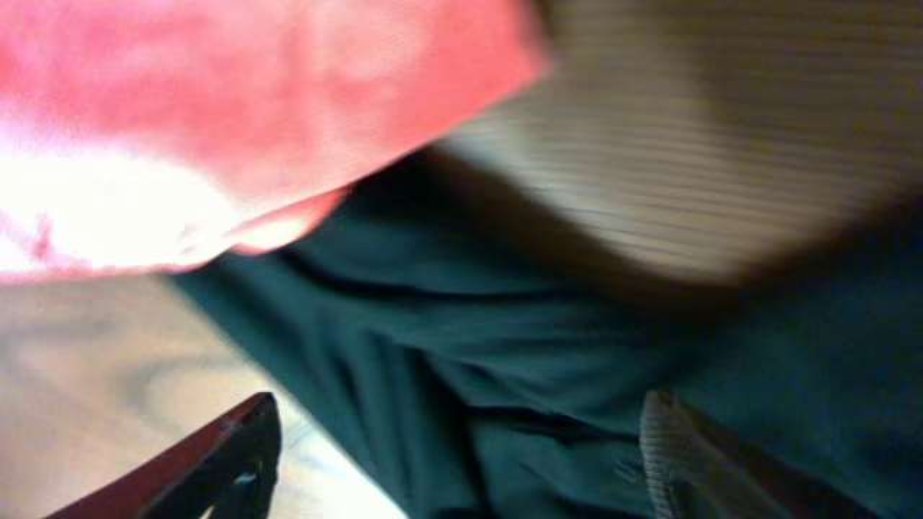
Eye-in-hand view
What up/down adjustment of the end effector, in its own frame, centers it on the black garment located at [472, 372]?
56 mm down
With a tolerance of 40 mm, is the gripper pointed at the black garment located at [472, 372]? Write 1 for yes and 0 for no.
0
